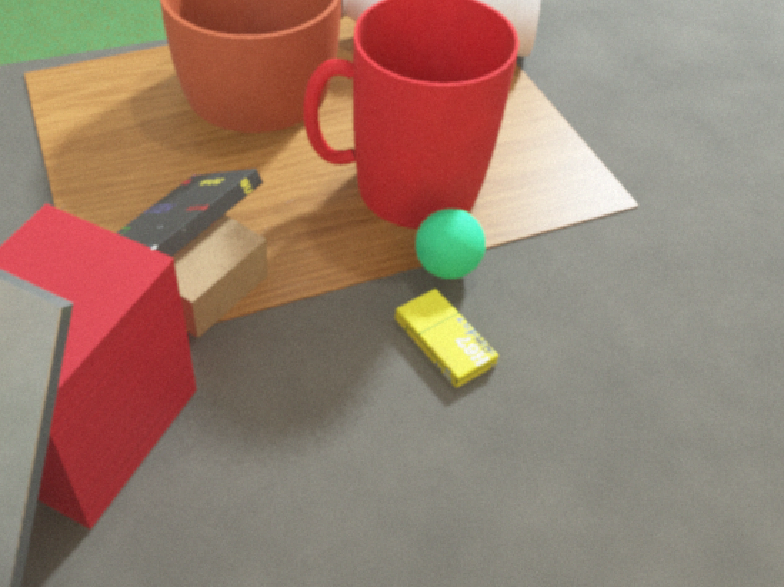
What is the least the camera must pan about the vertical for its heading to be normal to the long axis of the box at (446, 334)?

54°.

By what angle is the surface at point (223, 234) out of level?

0°.

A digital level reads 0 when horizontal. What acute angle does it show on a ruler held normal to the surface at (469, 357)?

90°.

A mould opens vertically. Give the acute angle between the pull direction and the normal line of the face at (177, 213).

34°.

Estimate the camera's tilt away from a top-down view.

40°.

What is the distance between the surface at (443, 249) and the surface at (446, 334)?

0.051 m.

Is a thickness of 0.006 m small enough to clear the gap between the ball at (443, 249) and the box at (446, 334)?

Yes.

